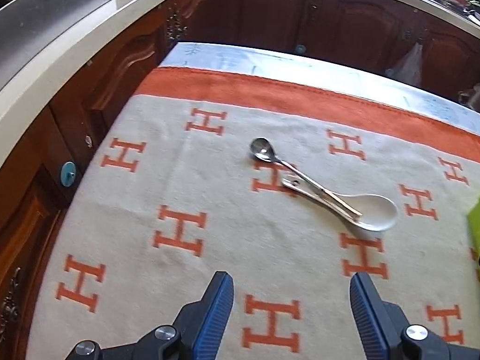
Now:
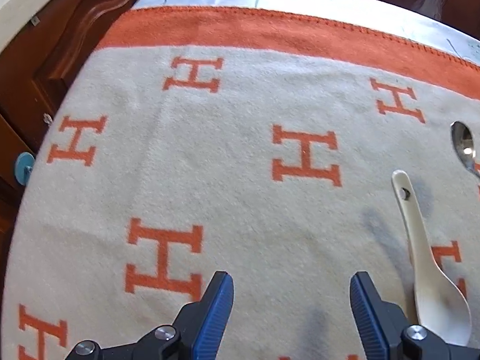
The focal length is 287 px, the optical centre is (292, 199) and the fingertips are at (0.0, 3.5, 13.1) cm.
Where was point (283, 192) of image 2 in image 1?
[258, 198]
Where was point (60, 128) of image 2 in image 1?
[111, 145]
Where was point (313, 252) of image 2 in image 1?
[273, 233]
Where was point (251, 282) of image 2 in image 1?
[233, 246]
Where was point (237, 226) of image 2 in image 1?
[227, 214]
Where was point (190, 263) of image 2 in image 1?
[197, 233]
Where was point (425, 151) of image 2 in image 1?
[361, 179]
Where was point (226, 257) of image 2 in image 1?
[219, 232]
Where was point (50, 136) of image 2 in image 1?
[102, 150]
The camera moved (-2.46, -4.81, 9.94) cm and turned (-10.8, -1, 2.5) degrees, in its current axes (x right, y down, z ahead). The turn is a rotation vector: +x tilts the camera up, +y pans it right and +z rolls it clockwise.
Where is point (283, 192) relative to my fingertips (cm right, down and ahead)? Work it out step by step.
In image 1: (258, 198)
Lens distortion: small
Without the rotation = (258, 198) rotated by (10.8, 1, -2.5) degrees = (261, 145)
Disparity in y = 145 - 192 = -47 px
Pixels from centre = 145 - 199 = -54 px
Depth = (focal length · move down - pixels from centre · move ahead) / disparity = (287 · (-4.81) - (-54) · 9.94) / (-47) = (-1380.47 - (-536.76)) / (-47) = -843.71 / (-47) = 18.0 cm
Right of the camera = (x - centre x) · depth / focal length = (283 - 292) · 18.0 / 287 = -0.6 cm
Down from the camera = (y - centre y) · depth / focal length = (192 - 199) · 18.0 / 287 = -0.4 cm
Offset = (right, down, depth) - fingertips = (-0.6, -0.4, 18.0) - (0.0, 3.5, 13.1) = (-0.6, -3.9, 4.9) cm
Between the fingers? no
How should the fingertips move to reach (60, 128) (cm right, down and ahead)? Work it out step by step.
In image 1: (111, 145)
Lens distortion: too large to triangulate
Depth ≈ 16.5 cm
Right of the camera ≈ -18.2 cm
Down from the camera ≈ -5.6 cm
Offset = (right, down, depth) - fingertips = (-18.2, -5.6, 16.5) - (0.0, 3.5, 13.1) = (-18.2, -9.1, 3.4) cm
Between the fingers? no
